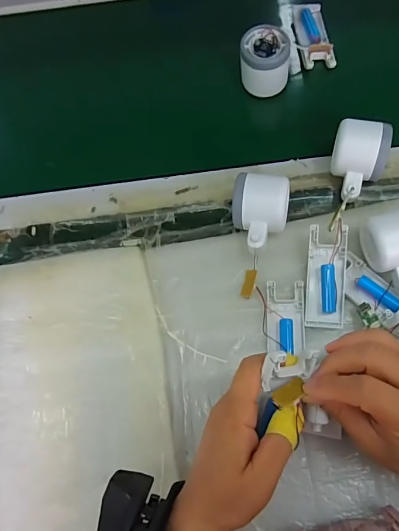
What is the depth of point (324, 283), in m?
0.376
